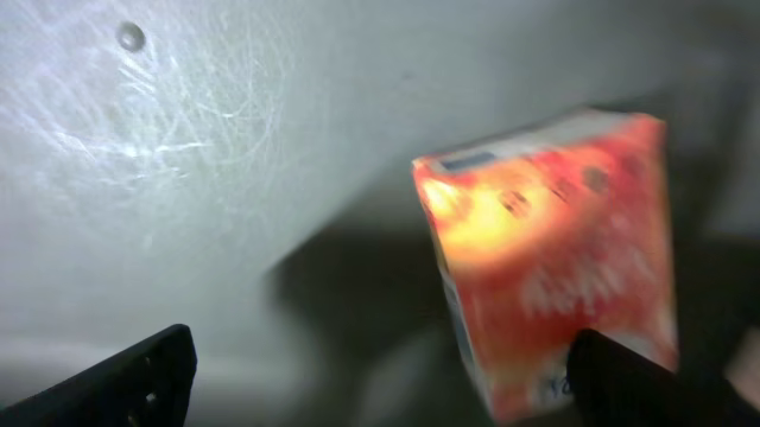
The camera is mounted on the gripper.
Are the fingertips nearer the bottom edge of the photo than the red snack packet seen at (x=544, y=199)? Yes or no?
Yes.
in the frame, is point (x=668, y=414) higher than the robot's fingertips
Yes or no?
No.
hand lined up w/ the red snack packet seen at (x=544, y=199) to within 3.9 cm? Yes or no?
No.
